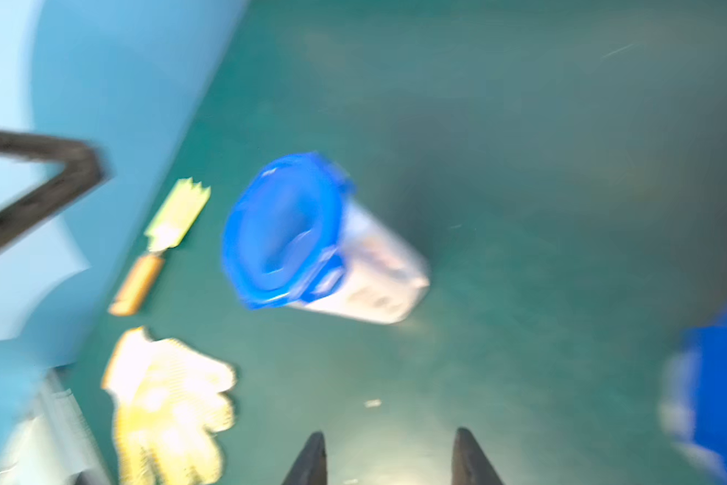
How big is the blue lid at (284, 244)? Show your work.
Physical size ≈ 8.5 cm
Edges: (277, 305), (295, 154)
Size in pixels = √((295 − 277)² + (305 − 154)²) = 152 px
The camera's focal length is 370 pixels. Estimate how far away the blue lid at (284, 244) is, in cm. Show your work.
Depth = focal length × physical size / size in pixels = 370 × 8.5 / 152 = 20.7 cm
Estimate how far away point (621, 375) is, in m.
0.236
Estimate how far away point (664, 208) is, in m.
0.250
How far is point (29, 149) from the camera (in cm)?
15.3
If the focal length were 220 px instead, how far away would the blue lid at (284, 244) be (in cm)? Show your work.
Depth = focal length × physical size / size in pixels = 220 × 8.5 / 152 = 12.3 cm
